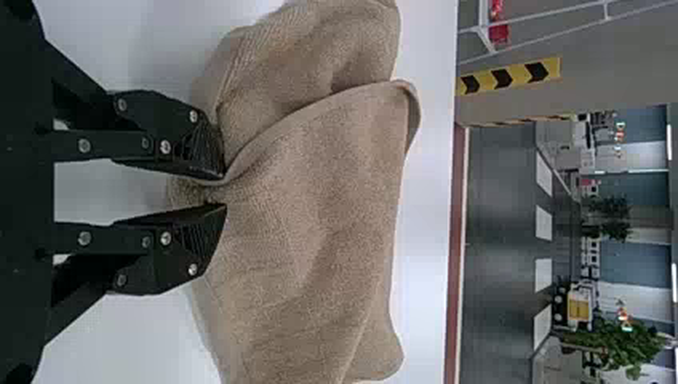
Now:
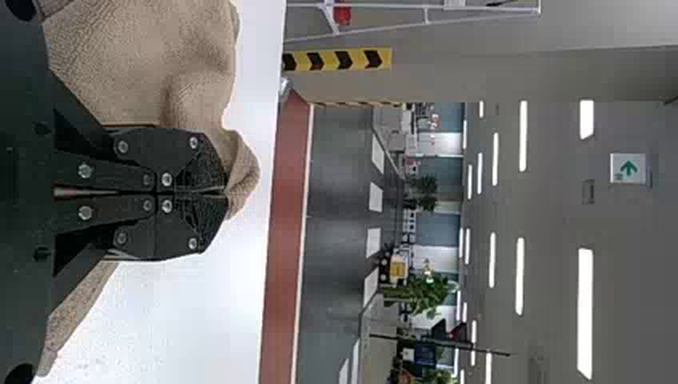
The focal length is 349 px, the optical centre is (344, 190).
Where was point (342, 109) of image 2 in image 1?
[501, 129]
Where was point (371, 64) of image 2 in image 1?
[535, 78]
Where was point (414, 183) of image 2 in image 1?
[595, 206]
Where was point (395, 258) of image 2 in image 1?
[574, 295]
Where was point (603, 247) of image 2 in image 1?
out of view
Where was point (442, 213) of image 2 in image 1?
[639, 243]
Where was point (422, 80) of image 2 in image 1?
[603, 86]
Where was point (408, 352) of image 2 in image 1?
out of view
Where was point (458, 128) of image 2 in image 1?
[657, 136]
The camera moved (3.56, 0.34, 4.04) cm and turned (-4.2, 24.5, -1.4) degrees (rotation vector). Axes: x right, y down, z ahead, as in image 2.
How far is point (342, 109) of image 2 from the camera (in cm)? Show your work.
In image 1: (501, 129)
Lens distortion: small
Corrected for the turn = (501, 129) rotated by (4.2, -24.5, 1.4) degrees = (345, 110)
Parallax in x = 345 - 342 = 3 px, too small to triangulate
Depth by eye ~ 445.5 cm
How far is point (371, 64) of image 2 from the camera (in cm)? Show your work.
In image 1: (535, 78)
Lens distortion: small
Corrected for the turn = (535, 78) rotated by (4.2, -24.5, 1.4) degrees = (374, 67)
Parallax in x = 374 - 371 = 3 px, too small to triangulate
Depth by eye ~ 218.4 cm
